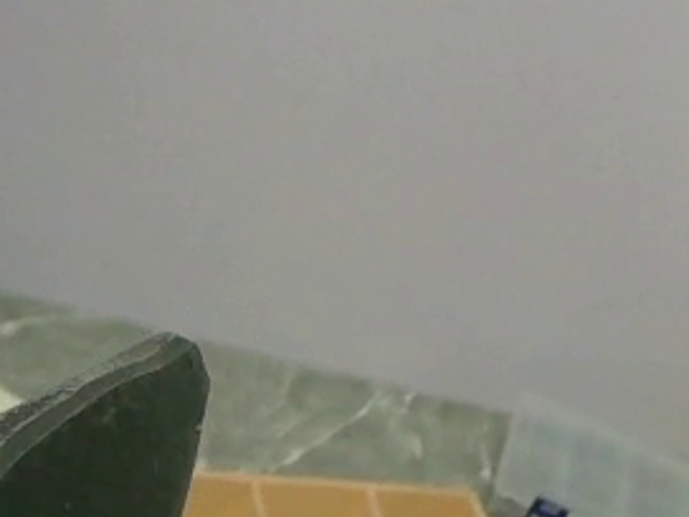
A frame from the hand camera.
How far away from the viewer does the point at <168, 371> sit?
approximately 140 millimetres
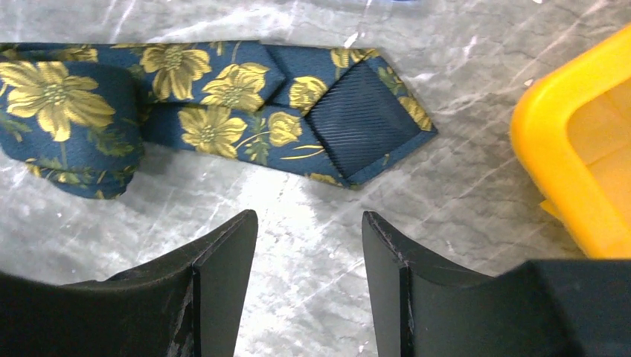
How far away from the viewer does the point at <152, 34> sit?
approximately 195 millimetres
